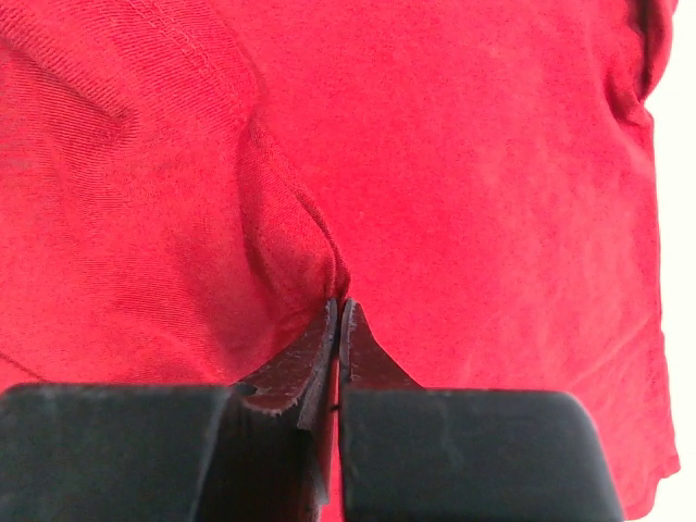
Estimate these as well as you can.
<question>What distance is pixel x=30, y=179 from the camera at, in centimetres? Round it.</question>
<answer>12 centimetres.</answer>
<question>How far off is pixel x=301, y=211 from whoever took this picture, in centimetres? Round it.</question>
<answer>Its depth is about 15 centimetres.</answer>
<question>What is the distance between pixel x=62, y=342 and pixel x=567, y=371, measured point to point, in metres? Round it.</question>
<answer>Estimated: 0.26 metres.</answer>
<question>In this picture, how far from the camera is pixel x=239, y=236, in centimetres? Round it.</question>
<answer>15 centimetres.</answer>
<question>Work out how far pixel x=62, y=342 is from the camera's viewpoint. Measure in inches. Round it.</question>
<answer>That's 5 inches.</answer>
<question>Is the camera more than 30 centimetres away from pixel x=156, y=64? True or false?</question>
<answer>false</answer>
